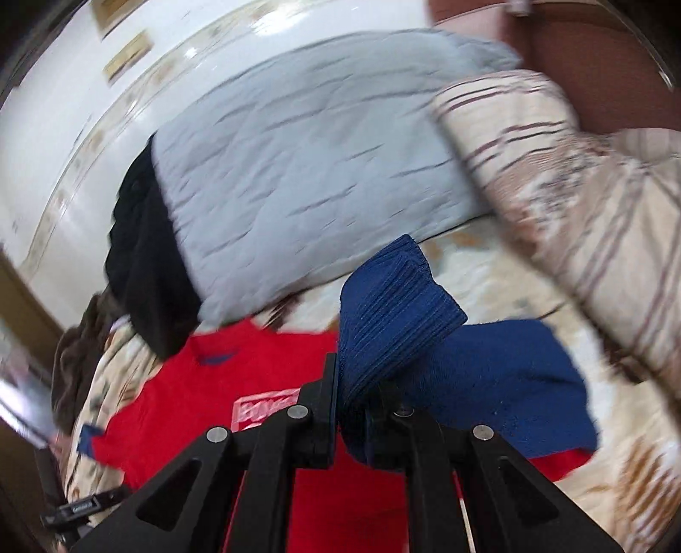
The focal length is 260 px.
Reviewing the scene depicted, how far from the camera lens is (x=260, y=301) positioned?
1.069 feet

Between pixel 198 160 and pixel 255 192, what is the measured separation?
0.105m

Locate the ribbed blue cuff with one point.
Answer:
[392,307]

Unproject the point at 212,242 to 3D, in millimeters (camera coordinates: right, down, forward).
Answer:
(-164, -45, 305)

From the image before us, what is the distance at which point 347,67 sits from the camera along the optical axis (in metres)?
0.273

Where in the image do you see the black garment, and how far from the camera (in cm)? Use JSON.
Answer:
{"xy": [144, 256], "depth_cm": 31.6}

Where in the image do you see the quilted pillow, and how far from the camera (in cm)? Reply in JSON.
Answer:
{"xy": [319, 170], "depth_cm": 29.1}

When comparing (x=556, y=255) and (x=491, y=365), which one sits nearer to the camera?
(x=491, y=365)

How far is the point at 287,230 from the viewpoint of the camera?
299 millimetres

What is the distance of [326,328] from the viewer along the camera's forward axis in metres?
0.281

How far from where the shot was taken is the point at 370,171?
0.943 feet

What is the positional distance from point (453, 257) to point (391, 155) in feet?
0.459

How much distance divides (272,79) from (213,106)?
91 millimetres

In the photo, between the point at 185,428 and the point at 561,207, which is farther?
the point at 185,428

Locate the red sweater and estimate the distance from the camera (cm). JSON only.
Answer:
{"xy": [178, 405], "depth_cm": 26.5}

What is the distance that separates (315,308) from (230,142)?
24.4cm

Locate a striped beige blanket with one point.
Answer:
(576, 191)

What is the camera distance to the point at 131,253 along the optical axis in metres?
0.363

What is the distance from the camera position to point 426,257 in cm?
29.9

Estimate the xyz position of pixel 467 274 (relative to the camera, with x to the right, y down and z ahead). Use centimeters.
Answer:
(13.2, -0.3, 25.1)

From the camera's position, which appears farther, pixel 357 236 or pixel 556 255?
pixel 357 236

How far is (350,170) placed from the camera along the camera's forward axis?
289 mm
